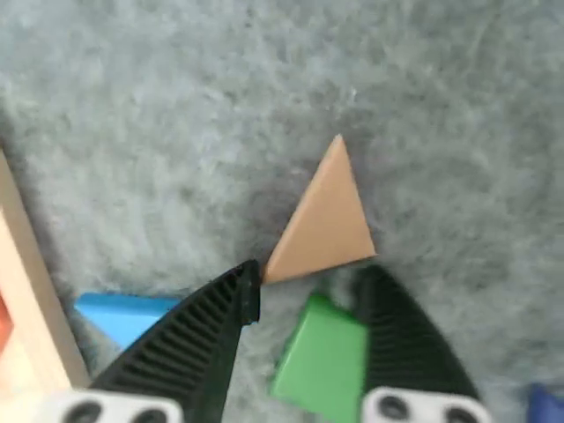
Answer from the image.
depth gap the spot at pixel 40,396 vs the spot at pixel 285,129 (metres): 0.03
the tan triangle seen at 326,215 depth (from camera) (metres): 0.11
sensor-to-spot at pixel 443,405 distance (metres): 0.07
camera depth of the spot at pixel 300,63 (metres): 0.10
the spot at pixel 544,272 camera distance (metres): 0.11
